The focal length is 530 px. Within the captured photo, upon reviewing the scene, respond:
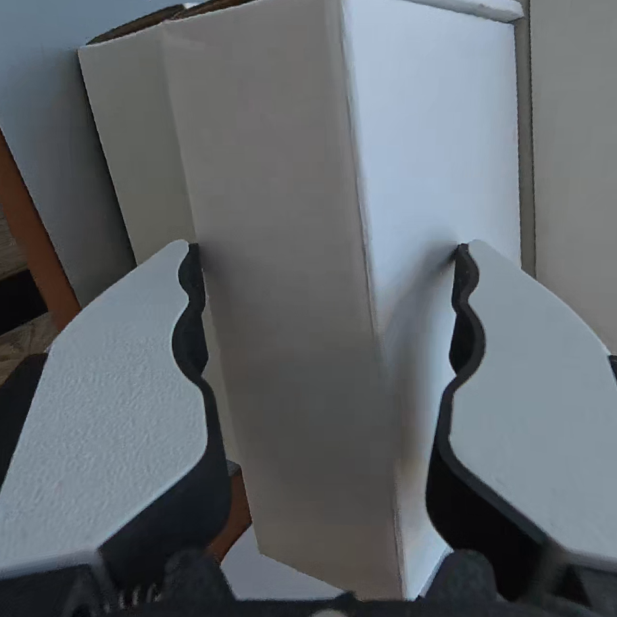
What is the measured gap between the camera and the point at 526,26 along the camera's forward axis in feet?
0.550

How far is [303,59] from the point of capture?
10.1cm

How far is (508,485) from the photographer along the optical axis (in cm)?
6.9

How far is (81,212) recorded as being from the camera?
178 millimetres

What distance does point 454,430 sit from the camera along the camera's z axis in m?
0.077

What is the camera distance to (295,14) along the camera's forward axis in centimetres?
9.9

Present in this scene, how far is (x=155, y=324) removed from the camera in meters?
0.098

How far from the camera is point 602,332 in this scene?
196 mm
